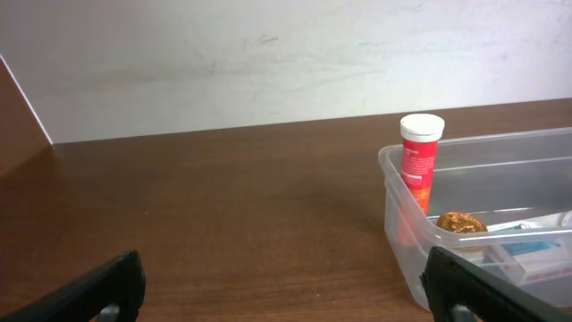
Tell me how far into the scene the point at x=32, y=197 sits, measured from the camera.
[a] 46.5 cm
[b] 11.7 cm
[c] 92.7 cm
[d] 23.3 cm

[a] 46.5 cm

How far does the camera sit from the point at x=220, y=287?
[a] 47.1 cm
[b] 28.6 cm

[b] 28.6 cm

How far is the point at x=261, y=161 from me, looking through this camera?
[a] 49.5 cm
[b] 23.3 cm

[a] 49.5 cm

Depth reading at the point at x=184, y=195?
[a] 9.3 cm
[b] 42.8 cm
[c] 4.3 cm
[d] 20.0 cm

[b] 42.8 cm

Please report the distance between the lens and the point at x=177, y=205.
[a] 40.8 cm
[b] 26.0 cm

[a] 40.8 cm

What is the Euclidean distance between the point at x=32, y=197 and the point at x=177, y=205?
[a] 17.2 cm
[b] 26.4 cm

[b] 26.4 cm

